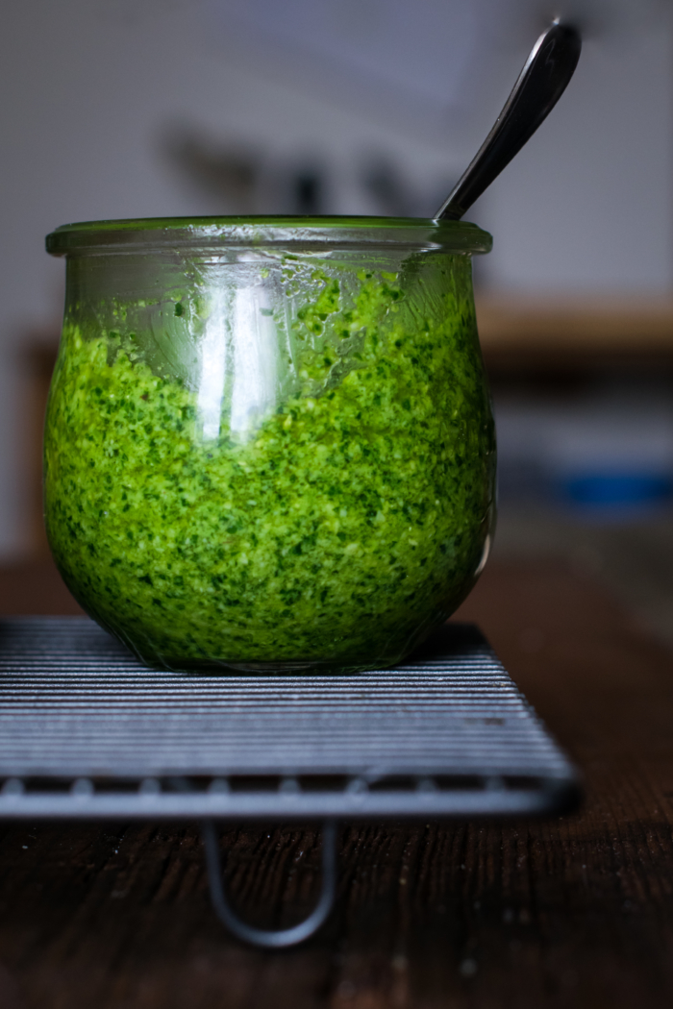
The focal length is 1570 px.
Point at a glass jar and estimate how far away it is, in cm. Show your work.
Position in the image: (270, 439)
Edges: (259, 221), (279, 669)
Size in pixels = √((279 − 259)² + (669 − 221)²) = 448 px
Real size ≈ 8.5 cm
Distance = focal length × real size / size in pixels = 1570 × 8.5 / 448 = 29.8 cm
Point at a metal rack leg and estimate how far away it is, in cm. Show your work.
Position in the image: (261, 932)
Edges: (210, 887), (333, 902)
Size in pixels = √((333 − 210)² + (902 − 887)²) = 124 px
Real size ≈ 2.0 cm
Distance = focal length × real size / size in pixels = 1570 × 2.0 / 124 = 25.3 cm
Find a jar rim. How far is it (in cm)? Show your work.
Position in the image: (267, 233)
Edges: (46, 236), (486, 233)
Size in pixels = √((486 − 46)² + (236 − 233)²) = 440 px
Real size ≈ 8.2 cm
Distance = focal length × real size / size in pixels = 1570 × 8.2 / 440 = 29.3 cm
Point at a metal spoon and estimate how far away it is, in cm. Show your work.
Position in the image: (517, 114)
Edges: (449, 219), (574, 29)
Size in pixels = √((574 − 449)² + (219 − 29)²) = 227 px
Real size ≈ 4.4 cm
Distance = focal length × real size / size in pixels = 1570 × 4.4 / 227 = 30.4 cm
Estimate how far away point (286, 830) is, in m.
0.298
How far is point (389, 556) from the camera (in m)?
0.299
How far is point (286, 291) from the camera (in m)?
0.296
